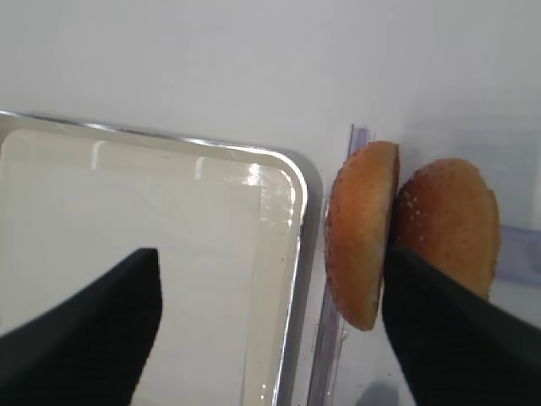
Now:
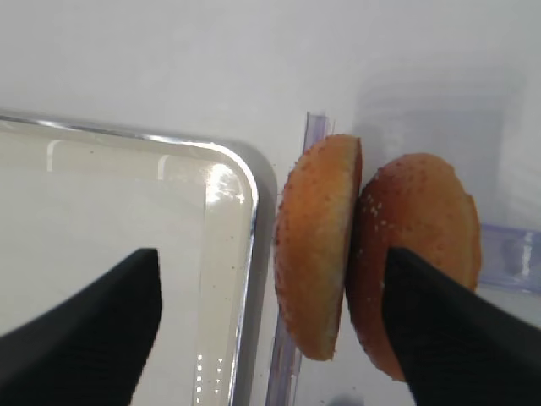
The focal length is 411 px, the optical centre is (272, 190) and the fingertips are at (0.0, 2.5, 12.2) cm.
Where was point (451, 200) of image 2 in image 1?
[475, 193]
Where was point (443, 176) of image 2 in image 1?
[469, 175]
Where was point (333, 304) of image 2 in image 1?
[376, 273]
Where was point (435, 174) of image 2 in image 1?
[462, 173]
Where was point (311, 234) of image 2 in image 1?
[358, 215]
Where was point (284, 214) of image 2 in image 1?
[335, 201]
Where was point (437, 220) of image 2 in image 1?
[463, 208]
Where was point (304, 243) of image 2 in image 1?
[352, 222]
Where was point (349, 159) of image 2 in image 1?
[389, 158]
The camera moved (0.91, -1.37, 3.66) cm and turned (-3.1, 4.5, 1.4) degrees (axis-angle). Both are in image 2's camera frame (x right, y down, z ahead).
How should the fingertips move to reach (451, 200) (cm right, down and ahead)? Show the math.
Match in image 1: (475, 193)
Lens distortion: small
Corrected for the turn = (475, 193) rotated by (3.1, -4.5, -1.4) degrees = (436, 167)
Parallax in y = 167 − 200 = -33 px
Pixels from centre = 167 − 190 = -23 px
Depth = (focal length × move down − pixels from centre × move ahead) ÷ parallax = (411 × (-1.37) − (-23) × 3.66) ÷ (-33) = (-563.07 − (-84.18)) ÷ (-33) = -478.89 ÷ (-33) = 14.5 cm
Right of the camera = (x − centre x) × depth ÷ focal length = (451 − 272) × 14.5 ÷ 411 = 6.3 cm
Down from the camera = (y − centre y) × depth ÷ focal length = (200 − 190) × 14.5 ÷ 411 = 0.4 cm
From the fingertips = (right, down, depth) − fingertips = (6.3, 0.4, 14.5) − (0.0, 2.5, 12.2) = (6.3, -2.1, 2.3) cm
Between the fingers? no
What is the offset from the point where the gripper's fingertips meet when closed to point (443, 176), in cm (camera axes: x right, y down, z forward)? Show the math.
Match in image 1: (469, 175)
Lens distortion: small
Corrected for the turn = (469, 175) rotated by (3.1, -4.5, -1.4) degrees = (431, 149)
Parallax in y = 149 − 176 = -27 px
Pixels from centre = 149 − 190 = -41 px
Depth = (focal length × move down − pixels from centre × move ahead) ÷ parallax = (411 × (-1.37) − (-41) × 3.66) ÷ (-27) = (-563.07 − (-150.06)) ÷ (-27) = -413.01 ÷ (-27) = 15.3 cm
Right of the camera = (x − centre x) × depth ÷ focal length = (443 − 272) × 15.3 ÷ 411 = 6.4 cm
Down from the camera = (y − centre y) × depth ÷ focal length = (176 − 190) × 15.3 ÷ 411 = -0.5 cm
From the fingertips = (right, down, depth) − fingertips = (6.4, -0.5, 15.3) − (0.0, 2.5, 12.2) = (6.4, -3.0, 3.1) cm
Between the fingers? no
